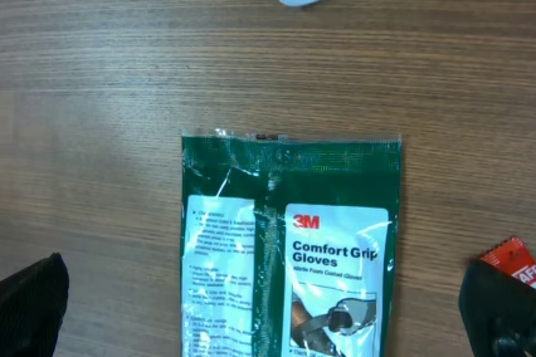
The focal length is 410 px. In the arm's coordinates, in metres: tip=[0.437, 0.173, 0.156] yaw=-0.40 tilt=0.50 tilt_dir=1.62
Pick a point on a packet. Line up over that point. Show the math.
Packet: pixel (291, 201)
Where the gripper would land: (324, 194)
Error right in the picture ≈ -0.020 m
Error up in the picture ≈ -0.005 m
Picture right, in the arm's axes = (cos(yaw), sin(yaw)) = (cos(-0.40), sin(-0.40)) = (0.921, -0.389)
Picture up, in the arm's axes = (-sin(yaw), cos(yaw)) = (0.389, 0.921)
Move = error right · picture right + error up · picture up = -0.020 · (0.921, -0.389) + (-0.005) · (0.389, 0.921) = (-0.020, 0.003) m
Goal = tip + move = (0.437, 0.173) + (-0.020, 0.003) = (0.417, 0.176) m
Length of the move = √((-0.020)² + 0.003²) = 0.02022 m
Lined up to begin with (within 0.02 m)? 0.02022 ≥ 0.02, so no
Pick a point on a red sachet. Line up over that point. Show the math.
Red sachet: pixel (510, 257)
Where the gripper would land: (324, 194)
Error right in the picture ≈ 0.102 m
Error up in the picture ≈ -0.032 m
Picture right, in the arm's axes = (cos(yaw), sin(yaw)) = (cos(-0.40), sin(-0.40)) = (0.921, -0.389)
Picture up, in the arm's axes = (-sin(yaw), cos(yaw)) = (0.389, 0.921)
Move = error right · picture right + error up · picture up = 0.102 · (0.921, -0.389) + (-0.032) · (0.389, 0.921) = (0.081, -0.069) m
Goal = tip + move = (0.437, 0.173) + (0.081, -0.069) = (0.518, 0.104) m
Length of the move = √(0.081² + (-0.069)²) = 0.106 m
Lined up to begin with (within 0.02 m)? 0.106 ≥ 0.02, so no
